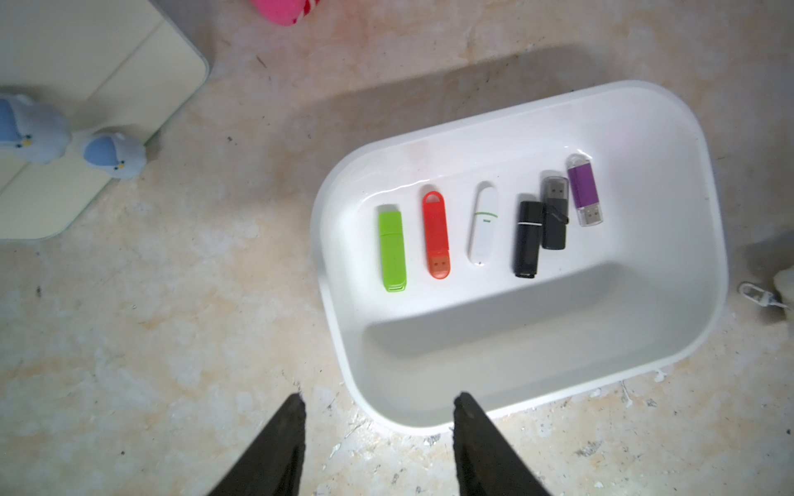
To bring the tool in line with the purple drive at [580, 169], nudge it right.
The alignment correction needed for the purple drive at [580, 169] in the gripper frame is 15.3 centimetres to the right and 4.0 centimetres up.
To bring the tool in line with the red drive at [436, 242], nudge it right.
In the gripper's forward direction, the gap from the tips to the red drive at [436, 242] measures 13.3 centimetres.
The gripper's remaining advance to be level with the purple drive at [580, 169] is 16.3 centimetres.
